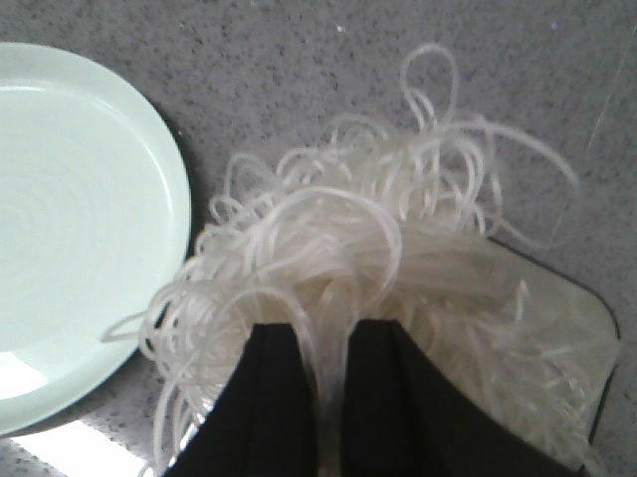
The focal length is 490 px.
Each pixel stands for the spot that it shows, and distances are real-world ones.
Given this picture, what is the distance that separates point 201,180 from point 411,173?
11.3 centimetres

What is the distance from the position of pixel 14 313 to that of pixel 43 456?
62 mm

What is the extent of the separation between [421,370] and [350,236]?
0.189 feet

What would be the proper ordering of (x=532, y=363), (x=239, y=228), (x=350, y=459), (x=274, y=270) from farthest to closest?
(x=532, y=363)
(x=239, y=228)
(x=274, y=270)
(x=350, y=459)

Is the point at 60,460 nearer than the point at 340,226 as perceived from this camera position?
No

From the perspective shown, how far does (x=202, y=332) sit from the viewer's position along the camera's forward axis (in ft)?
0.48

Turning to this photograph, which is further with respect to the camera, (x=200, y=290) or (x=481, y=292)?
(x=481, y=292)

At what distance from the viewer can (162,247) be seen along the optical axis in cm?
22.3

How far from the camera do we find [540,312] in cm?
20.6

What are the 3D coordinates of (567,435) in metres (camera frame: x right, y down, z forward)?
(0.098, 0.081, 0.192)

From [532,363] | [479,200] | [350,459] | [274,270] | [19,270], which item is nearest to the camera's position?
[350,459]

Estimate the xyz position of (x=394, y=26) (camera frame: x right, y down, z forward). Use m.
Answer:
(0.047, -0.120, 0.294)

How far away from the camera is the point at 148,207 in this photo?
23.5cm

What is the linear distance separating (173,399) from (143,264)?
61mm

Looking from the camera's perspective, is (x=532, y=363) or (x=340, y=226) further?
(x=532, y=363)

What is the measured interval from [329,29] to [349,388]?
0.25m

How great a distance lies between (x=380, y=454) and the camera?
0.07 meters

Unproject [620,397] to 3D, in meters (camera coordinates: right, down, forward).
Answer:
(0.145, 0.081, 0.235)

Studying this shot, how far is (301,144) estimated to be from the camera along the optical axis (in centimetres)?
26.3

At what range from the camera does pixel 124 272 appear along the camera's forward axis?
0.23 metres

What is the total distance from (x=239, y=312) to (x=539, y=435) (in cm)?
12.9

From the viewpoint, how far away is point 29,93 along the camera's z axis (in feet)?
0.82

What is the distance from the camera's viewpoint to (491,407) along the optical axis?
176 mm
